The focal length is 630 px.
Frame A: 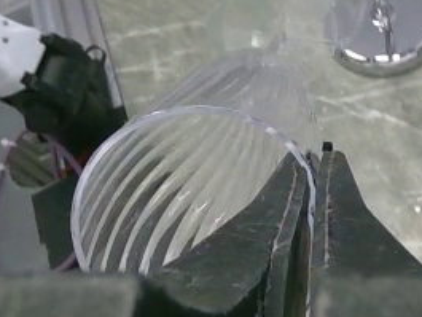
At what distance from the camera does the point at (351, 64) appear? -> I'd say 709 mm.
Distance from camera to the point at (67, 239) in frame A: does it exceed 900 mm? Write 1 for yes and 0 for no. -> 0
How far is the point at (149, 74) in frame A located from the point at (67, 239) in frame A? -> Roughly 220 mm.
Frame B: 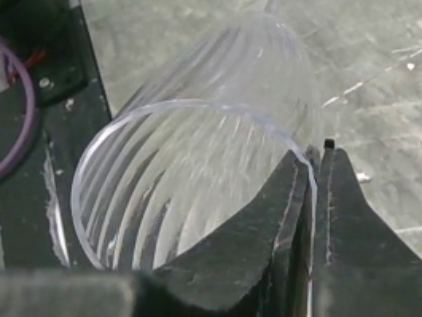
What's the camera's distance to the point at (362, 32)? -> Maybe 528 mm.
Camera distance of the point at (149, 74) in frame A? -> It's 812 mm away.
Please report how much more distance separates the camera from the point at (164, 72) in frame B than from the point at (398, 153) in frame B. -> 132 mm behind.
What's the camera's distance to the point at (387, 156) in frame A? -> It's about 651 mm away.
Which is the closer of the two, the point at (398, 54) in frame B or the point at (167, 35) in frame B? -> The point at (398, 54) in frame B.
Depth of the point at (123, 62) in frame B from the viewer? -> Roughly 636 mm from the viewpoint.
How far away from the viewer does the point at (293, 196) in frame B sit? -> 111 mm.
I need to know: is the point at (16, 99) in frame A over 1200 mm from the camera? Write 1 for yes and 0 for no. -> 0
